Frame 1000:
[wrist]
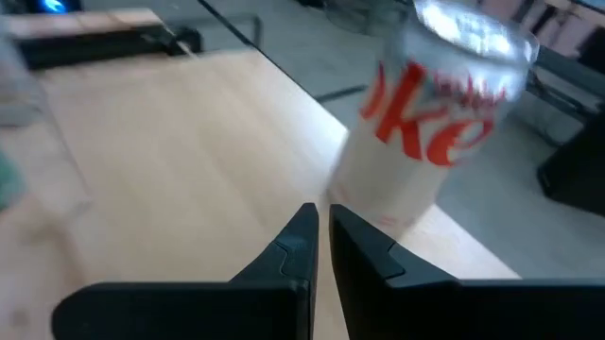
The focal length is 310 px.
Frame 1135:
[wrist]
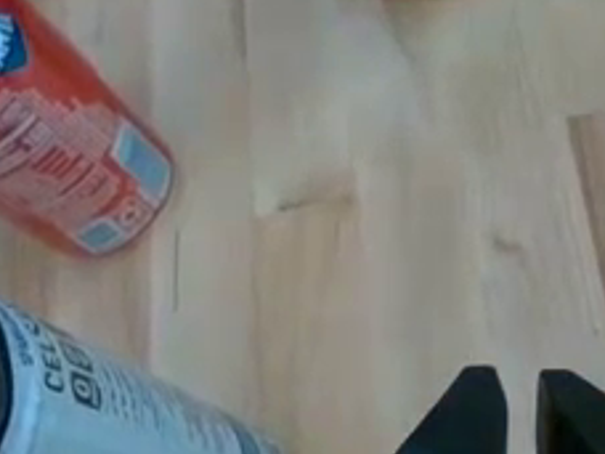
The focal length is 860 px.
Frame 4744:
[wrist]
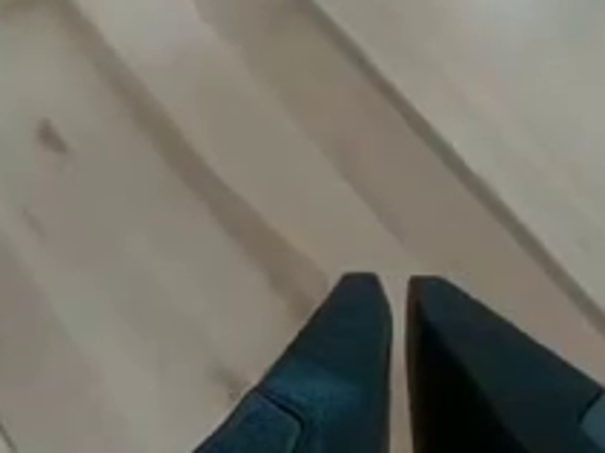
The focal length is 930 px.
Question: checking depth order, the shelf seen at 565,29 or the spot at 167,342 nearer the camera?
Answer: shelf seen at 565,29

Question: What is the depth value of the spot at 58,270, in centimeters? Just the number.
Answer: 39.9

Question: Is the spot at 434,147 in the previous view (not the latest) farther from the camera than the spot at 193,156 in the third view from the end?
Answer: yes

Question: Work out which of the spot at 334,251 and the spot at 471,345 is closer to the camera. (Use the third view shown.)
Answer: spot at 471,345

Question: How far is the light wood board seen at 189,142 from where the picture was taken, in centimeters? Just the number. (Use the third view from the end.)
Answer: 22.3

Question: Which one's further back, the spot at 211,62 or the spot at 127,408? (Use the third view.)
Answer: spot at 211,62

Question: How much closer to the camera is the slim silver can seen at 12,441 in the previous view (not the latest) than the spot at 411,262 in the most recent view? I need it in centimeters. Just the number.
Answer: 22.2

